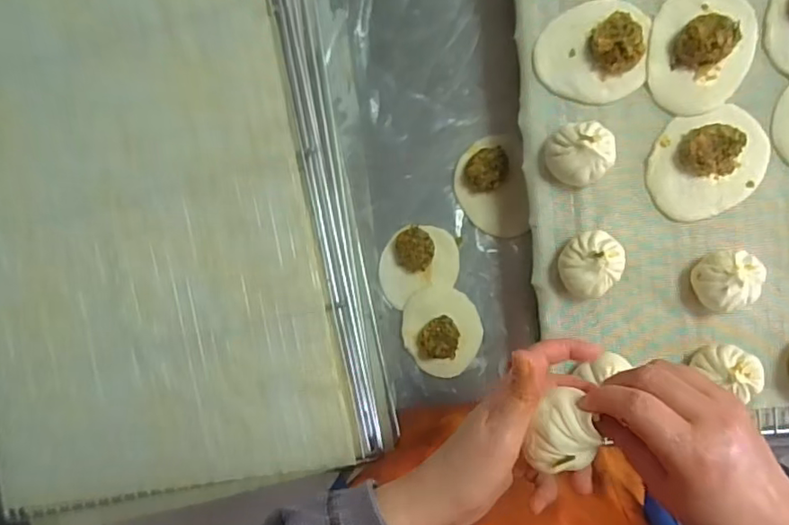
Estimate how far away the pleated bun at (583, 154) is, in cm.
49.8
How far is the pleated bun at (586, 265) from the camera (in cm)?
50.5
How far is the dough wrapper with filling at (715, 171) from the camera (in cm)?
49.5
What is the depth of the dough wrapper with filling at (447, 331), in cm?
60.6
